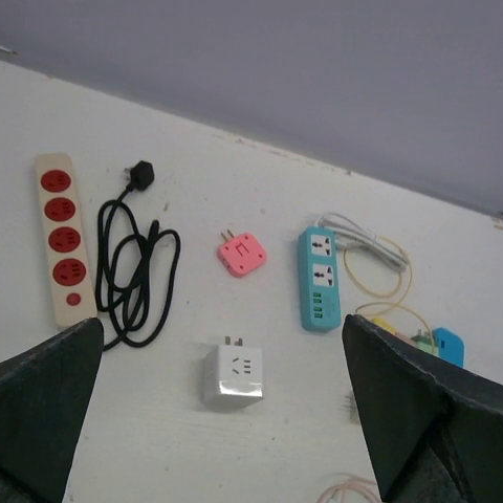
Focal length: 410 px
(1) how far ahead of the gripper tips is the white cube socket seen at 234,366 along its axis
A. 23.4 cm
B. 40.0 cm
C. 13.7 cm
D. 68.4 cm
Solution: C.
